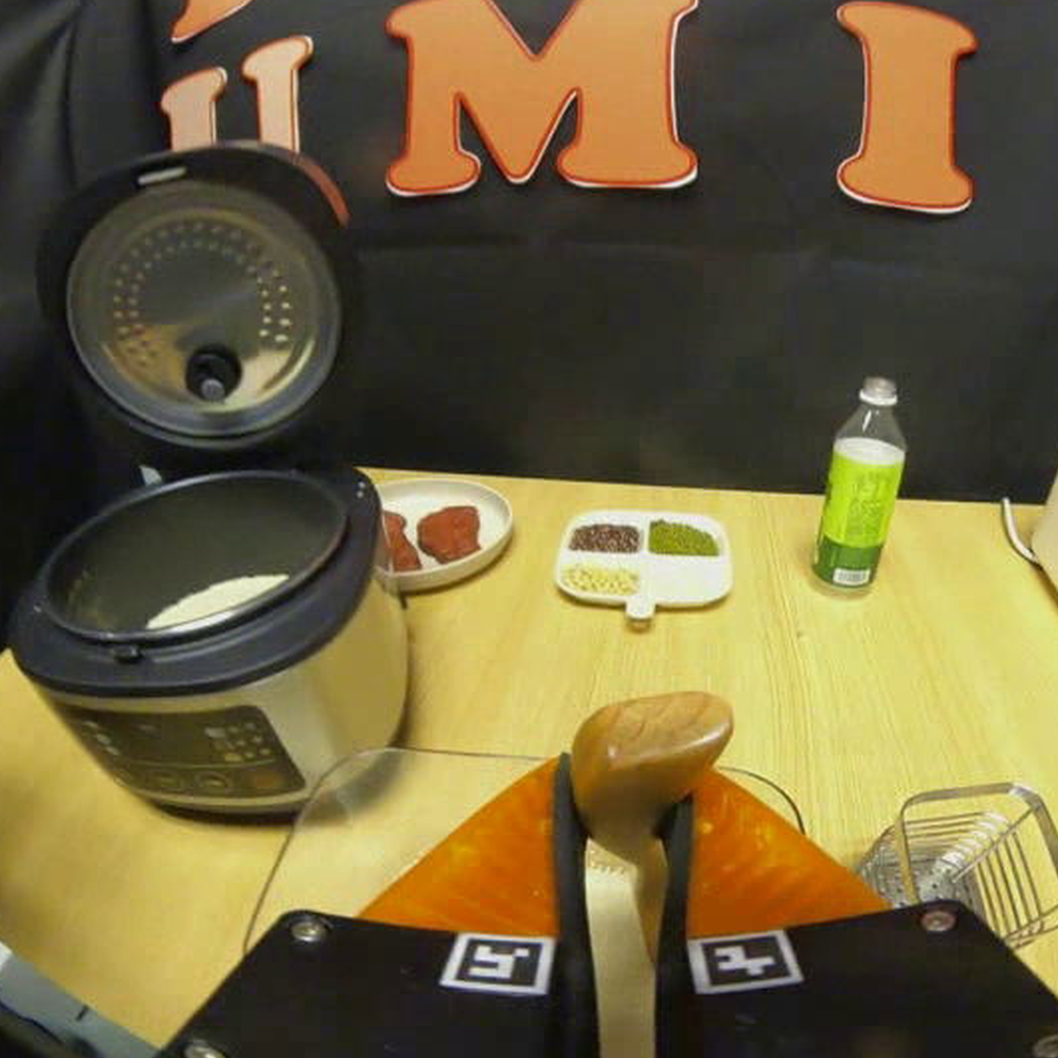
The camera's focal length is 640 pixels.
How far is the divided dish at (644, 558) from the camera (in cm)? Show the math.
Actual size ≈ 16.6 cm
Edges: (554, 564), (732, 564)
Apparent size = 732 - 554 = 178 px
Distance = focal length * actual size / apparent size = 640 * 16.6 / 178 = 59.7 cm
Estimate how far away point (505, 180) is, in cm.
67.7
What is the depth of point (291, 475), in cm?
41.0
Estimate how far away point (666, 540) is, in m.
0.63
